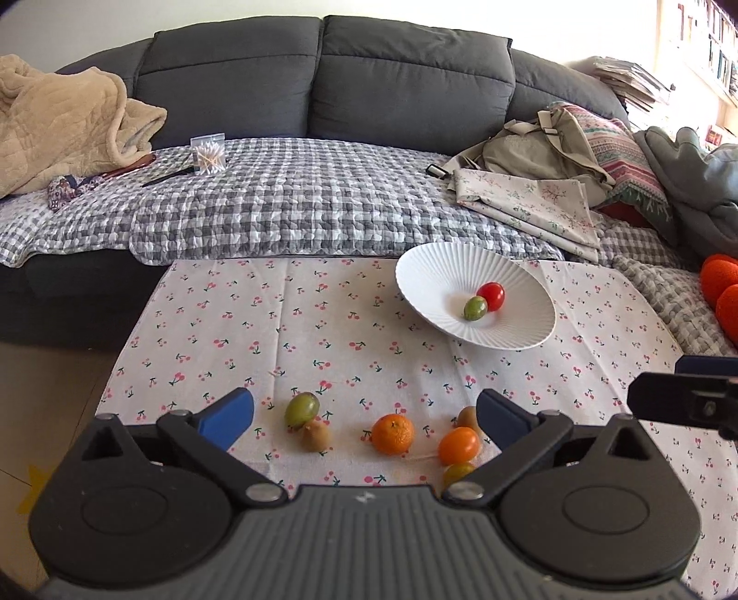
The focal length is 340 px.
Relative to the camera, the white ribbed plate sits at a depth of 0.462 m.
The smooth orange fruit @ <393, 434> has a width of 0.037 m.
Comparing how far the red tomato @ <493, 292> and the smooth orange fruit @ <393, 434> are from the camera, the farther is the red tomato.
